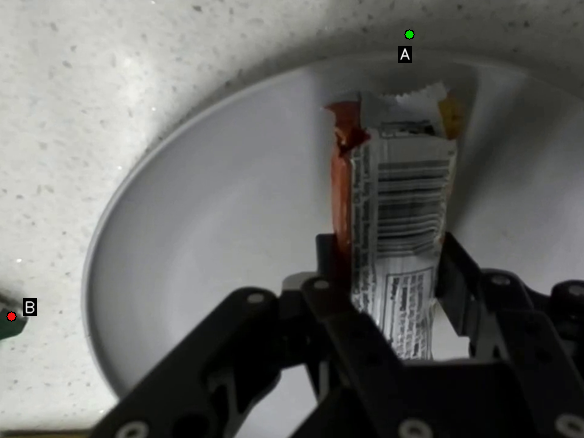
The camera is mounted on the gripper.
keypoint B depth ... 21.2 centimeters.
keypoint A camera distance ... 15.3 centimeters.
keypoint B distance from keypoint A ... 21.3 centimeters.
